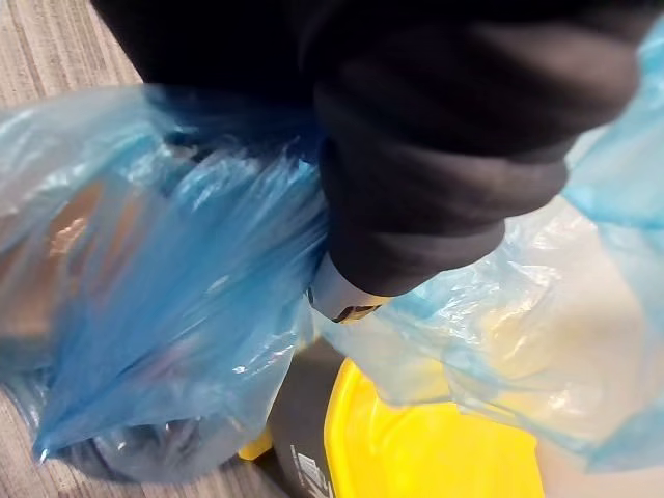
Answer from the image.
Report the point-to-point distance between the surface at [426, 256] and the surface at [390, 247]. They're about 0.008 m apart.
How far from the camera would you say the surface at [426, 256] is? The camera is 0.070 m from the surface at [426, 256].
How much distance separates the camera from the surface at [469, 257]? Depth: 0.075 m.
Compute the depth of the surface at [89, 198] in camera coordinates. Looks like 0.095 m.
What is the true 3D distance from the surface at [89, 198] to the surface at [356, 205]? approx 0.084 m
